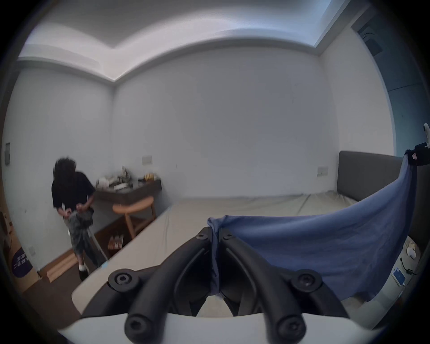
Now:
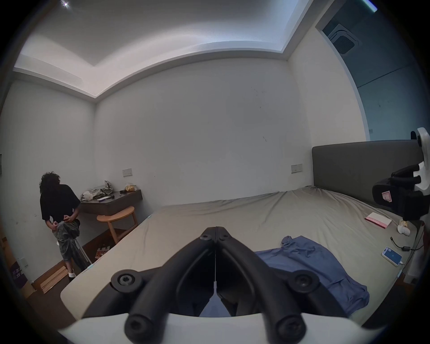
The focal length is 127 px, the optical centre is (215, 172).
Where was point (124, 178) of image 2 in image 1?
[143, 166]
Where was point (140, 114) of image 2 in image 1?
[163, 100]
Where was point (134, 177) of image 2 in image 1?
[154, 166]
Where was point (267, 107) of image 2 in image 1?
[299, 104]
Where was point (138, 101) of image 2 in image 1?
[161, 86]
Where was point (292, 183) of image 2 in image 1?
[316, 185]
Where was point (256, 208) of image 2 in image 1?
[282, 209]
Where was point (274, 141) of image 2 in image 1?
[304, 140]
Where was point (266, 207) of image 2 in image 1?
[291, 209]
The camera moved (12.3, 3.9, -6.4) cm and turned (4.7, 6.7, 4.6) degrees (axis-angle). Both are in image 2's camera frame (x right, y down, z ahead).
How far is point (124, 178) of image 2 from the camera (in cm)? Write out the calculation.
Same point in image 1: (143, 166)
Lens distortion: too large to triangulate
Depth ≈ 149.0 cm
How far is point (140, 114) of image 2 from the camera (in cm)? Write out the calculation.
Same point in image 1: (163, 100)
Lens distortion: too large to triangulate
Depth ≈ 139.3 cm
